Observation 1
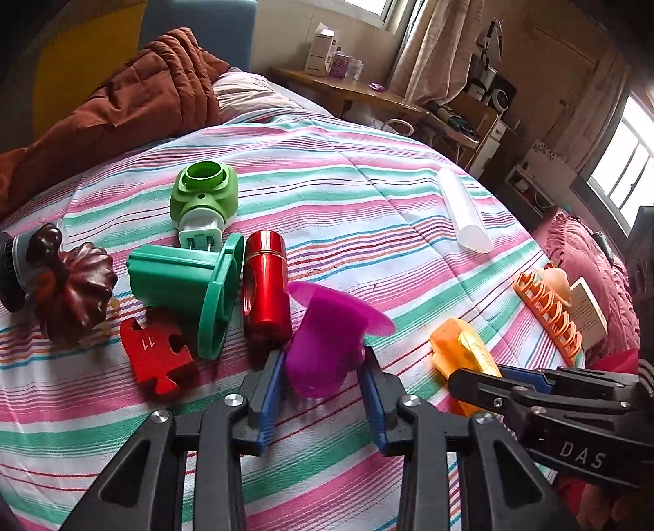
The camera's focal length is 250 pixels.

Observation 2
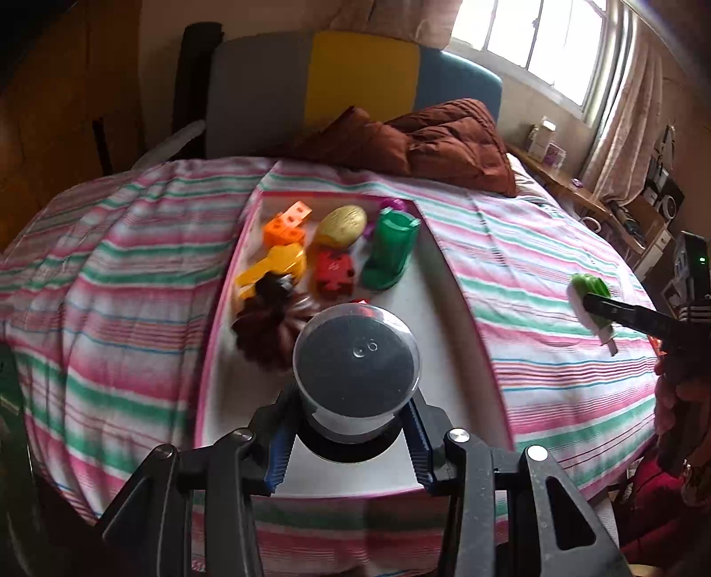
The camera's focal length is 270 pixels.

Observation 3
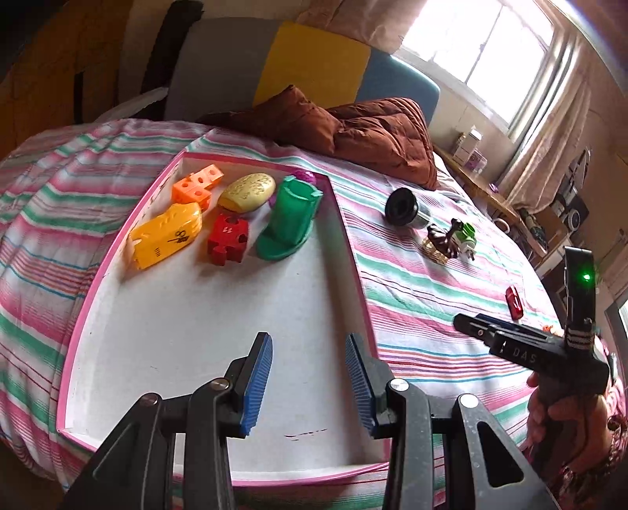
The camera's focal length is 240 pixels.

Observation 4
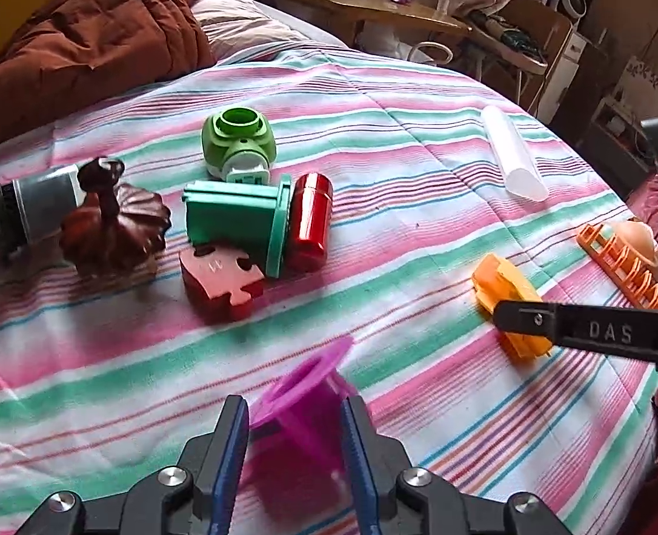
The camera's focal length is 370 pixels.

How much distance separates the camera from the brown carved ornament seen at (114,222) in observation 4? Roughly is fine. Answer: ~16 cm
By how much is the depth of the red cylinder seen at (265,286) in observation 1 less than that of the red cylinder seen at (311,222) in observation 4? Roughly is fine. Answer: 8 cm
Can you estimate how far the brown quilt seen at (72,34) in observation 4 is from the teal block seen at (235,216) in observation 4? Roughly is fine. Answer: ~34 cm
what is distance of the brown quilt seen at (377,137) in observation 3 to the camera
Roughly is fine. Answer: ~41 cm
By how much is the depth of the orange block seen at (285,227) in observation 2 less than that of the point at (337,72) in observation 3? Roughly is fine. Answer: 42 cm
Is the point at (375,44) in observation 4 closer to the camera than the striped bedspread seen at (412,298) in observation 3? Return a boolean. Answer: false
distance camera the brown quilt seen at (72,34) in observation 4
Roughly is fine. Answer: ~28 cm
